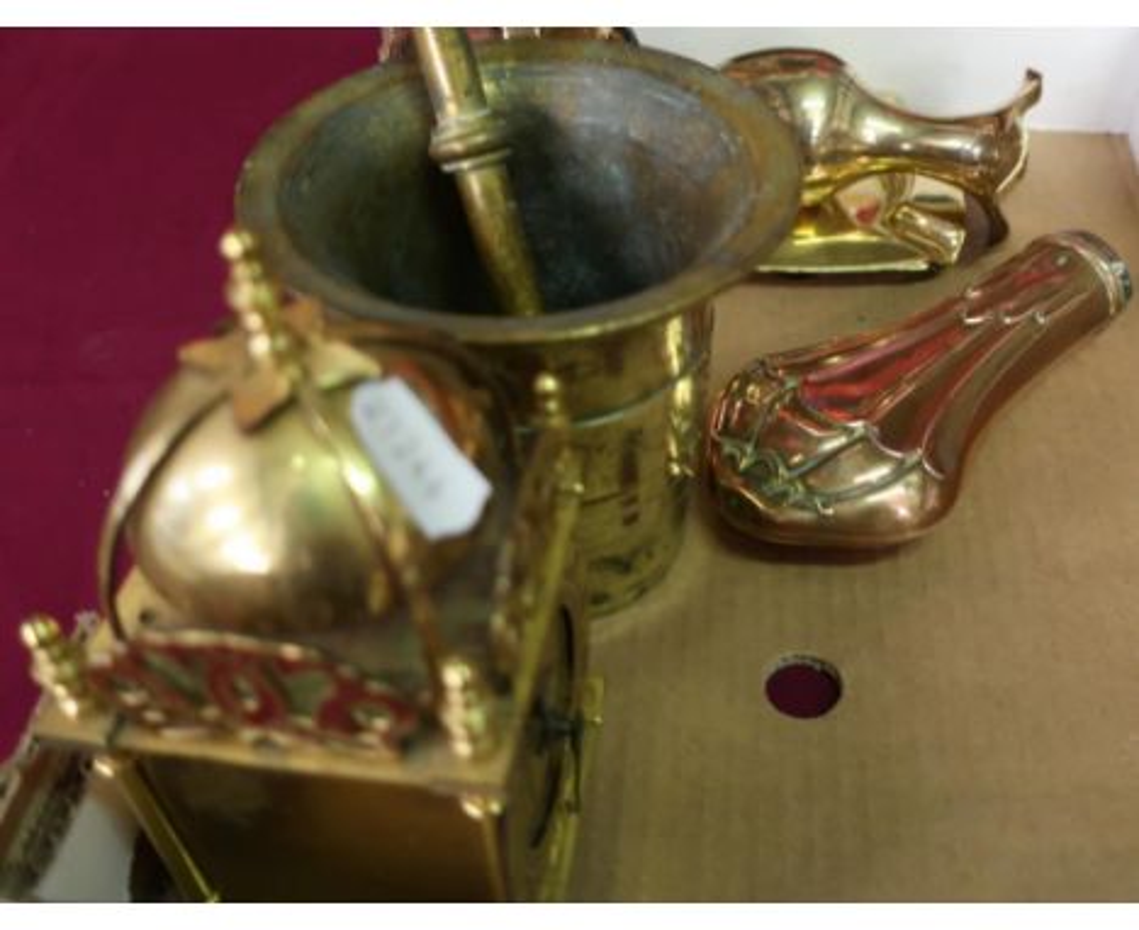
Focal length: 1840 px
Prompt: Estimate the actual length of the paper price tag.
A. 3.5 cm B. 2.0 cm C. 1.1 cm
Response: A

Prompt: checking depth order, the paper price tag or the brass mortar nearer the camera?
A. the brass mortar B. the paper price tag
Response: B

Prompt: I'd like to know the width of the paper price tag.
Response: 1.5 cm

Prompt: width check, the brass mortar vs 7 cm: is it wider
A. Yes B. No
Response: A

